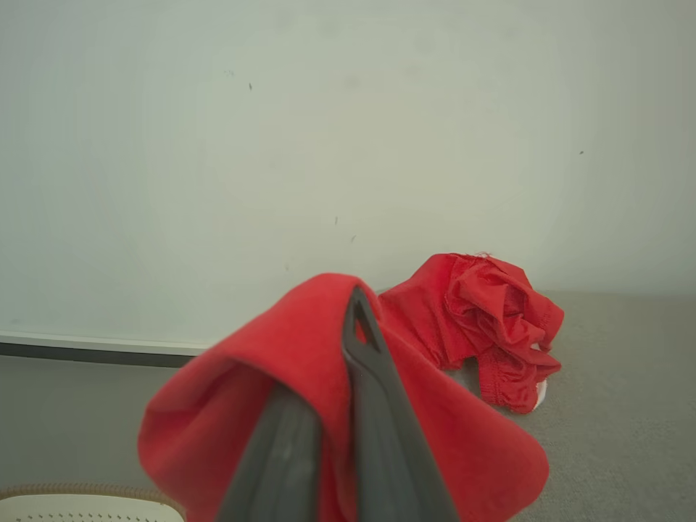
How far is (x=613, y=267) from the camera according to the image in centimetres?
68.8

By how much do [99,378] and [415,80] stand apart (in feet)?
2.840

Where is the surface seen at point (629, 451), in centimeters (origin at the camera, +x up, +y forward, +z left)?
(-16.7, 28.3, -24.8)

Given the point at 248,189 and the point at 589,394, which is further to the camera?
the point at 248,189

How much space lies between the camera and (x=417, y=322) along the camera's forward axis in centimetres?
38.8

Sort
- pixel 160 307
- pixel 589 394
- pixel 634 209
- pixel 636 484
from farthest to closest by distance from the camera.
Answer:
pixel 160 307, pixel 634 209, pixel 589 394, pixel 636 484

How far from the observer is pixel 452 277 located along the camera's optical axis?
0.377m

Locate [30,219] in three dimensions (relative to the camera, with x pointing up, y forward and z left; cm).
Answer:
(7.9, 64.5, 59.5)

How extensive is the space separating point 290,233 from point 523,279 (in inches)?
16.62

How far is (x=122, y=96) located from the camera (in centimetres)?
56.4

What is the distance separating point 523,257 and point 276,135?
0.512m

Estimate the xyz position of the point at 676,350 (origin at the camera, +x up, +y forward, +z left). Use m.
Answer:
(-0.109, 0.405, -0.406)

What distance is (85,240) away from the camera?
0.666 meters

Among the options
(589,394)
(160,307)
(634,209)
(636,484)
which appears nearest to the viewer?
(636,484)

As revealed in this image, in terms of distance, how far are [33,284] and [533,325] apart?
0.909 m

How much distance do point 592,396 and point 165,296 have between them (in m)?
0.738

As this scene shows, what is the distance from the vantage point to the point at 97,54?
1.764ft

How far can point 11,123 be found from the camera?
0.577m

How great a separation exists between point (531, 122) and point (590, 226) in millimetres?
238

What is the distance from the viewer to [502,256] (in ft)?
2.246

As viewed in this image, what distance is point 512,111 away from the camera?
0.575 meters

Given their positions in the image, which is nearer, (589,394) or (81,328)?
(589,394)

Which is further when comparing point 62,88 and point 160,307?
point 160,307
